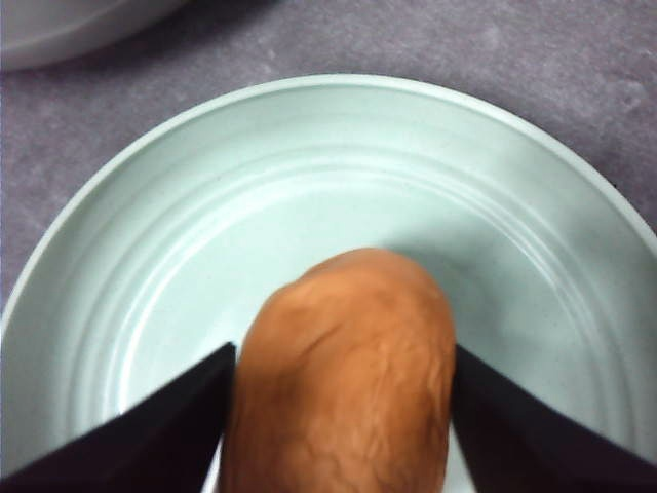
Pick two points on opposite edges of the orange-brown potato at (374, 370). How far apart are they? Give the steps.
Real size ≈ 4.5 cm
Edges: (236, 370), (453, 370)
Size in pixels = 453 - 236 = 217 px
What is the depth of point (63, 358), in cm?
14.6
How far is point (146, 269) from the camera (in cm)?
15.3
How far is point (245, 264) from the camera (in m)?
0.152
